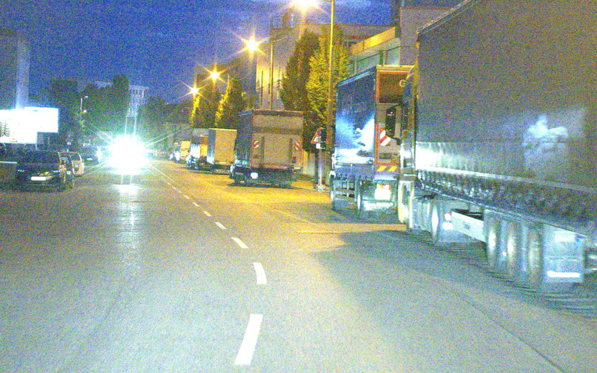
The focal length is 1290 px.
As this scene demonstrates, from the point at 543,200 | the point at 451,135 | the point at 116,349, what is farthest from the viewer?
the point at 451,135

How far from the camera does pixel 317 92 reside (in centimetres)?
7793

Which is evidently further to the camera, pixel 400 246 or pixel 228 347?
pixel 400 246

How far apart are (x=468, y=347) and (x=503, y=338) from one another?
2.18 feet

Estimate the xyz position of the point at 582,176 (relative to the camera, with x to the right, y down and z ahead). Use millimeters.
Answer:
(2908, -100, 13206)

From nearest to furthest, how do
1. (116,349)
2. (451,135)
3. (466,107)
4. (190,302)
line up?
(116,349) < (190,302) < (466,107) < (451,135)

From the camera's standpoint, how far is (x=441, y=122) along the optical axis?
23.7 m

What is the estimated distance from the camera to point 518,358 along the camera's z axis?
10054 mm

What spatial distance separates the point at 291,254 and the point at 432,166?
5528 millimetres

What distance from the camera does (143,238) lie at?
919 inches

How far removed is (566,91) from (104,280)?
5.91m

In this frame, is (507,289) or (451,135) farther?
(451,135)

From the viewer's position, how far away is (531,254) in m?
16.1

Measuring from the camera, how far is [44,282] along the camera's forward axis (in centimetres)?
1549

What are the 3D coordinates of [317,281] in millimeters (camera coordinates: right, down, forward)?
(229, 1168, 15916)

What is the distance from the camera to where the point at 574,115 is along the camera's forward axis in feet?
39.7

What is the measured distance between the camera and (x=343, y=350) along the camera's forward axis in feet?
33.8

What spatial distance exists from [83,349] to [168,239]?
1293 cm

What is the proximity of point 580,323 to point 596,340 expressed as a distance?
1.21 meters

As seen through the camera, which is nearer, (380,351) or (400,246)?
(380,351)

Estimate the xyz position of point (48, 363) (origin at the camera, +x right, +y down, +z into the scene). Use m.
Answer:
(-1.86, 1.31, 9.66)

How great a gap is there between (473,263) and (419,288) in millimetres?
4002

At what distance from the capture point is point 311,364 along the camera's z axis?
9.72 meters
